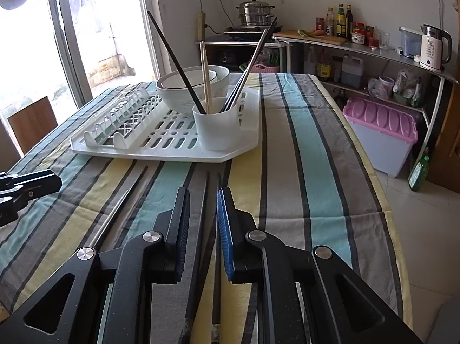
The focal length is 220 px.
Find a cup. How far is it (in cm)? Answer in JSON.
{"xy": [219, 129], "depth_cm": 30.6}
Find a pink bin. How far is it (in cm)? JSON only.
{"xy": [387, 133], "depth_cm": 87.8}
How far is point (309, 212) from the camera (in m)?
0.219
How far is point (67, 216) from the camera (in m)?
0.256
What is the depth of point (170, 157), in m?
0.318
